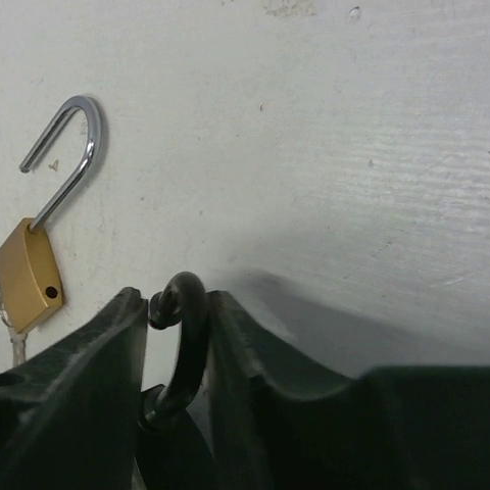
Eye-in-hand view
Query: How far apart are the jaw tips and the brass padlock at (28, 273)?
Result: It measures 13.3 cm.
